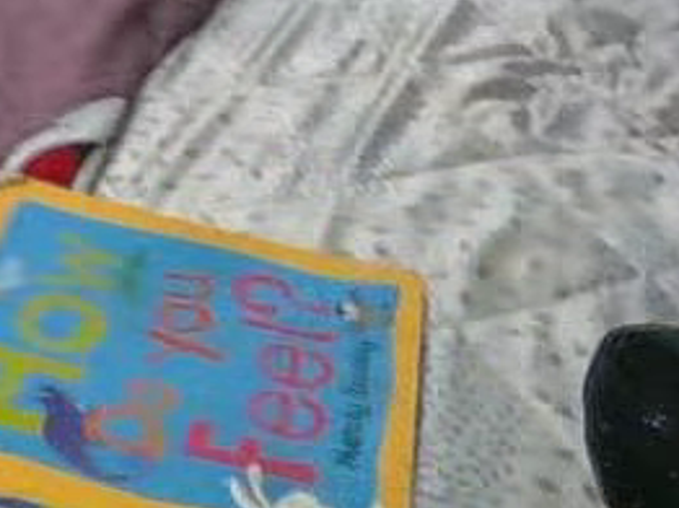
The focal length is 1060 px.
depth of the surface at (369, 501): 347 millimetres
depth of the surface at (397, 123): 559 millimetres
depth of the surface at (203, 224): 451 millimetres
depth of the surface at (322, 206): 491 millimetres
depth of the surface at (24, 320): 380 millimetres
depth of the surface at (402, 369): 404 millimetres
